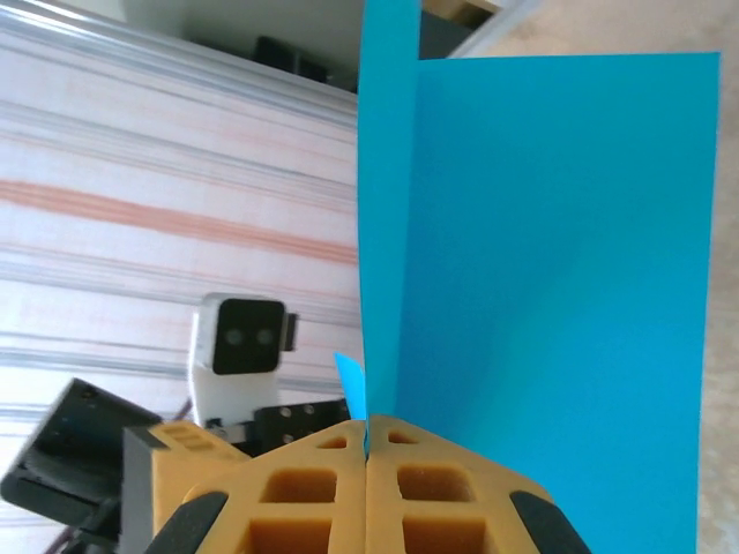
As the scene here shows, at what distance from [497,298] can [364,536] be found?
10.8 cm

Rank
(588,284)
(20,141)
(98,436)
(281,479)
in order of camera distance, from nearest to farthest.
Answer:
(281,479), (588,284), (98,436), (20,141)

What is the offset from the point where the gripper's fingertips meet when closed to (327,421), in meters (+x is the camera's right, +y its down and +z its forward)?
(-0.023, 0.050, 0.165)

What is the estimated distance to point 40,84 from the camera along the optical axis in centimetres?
62.2

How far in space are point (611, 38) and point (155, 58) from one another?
60.8cm

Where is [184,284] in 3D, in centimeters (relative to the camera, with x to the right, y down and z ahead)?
(-27.5, 1.5, 68.4)

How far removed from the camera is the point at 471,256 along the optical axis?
0.494 ft

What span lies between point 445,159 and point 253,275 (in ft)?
1.981

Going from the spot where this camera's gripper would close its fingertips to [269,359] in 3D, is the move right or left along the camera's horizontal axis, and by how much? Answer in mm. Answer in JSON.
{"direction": "left", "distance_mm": 55}

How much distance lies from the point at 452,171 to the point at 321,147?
0.634 m

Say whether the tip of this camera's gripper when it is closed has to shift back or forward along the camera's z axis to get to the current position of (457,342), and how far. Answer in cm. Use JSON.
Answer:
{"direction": "forward", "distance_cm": 5.6}

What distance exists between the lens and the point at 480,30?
0.532 meters

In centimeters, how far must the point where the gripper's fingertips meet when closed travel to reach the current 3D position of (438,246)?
7.4

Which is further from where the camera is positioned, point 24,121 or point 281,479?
point 24,121

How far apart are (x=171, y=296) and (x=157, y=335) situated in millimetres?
61

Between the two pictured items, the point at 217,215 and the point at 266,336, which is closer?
the point at 266,336

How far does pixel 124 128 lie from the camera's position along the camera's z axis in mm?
655

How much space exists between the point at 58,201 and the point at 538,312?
69.2 cm

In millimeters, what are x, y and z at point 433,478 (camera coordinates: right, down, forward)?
(11, 33, 73)

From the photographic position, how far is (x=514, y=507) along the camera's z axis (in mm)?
60

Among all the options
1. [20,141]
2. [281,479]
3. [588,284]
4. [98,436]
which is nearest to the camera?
[281,479]

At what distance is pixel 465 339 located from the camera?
5.90 inches

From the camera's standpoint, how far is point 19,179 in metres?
0.614

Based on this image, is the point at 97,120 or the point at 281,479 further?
the point at 97,120

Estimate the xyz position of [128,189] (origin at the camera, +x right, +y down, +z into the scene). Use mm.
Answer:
(-347, -123, 658)

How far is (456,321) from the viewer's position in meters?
0.150

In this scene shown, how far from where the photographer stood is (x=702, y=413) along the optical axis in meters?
0.238
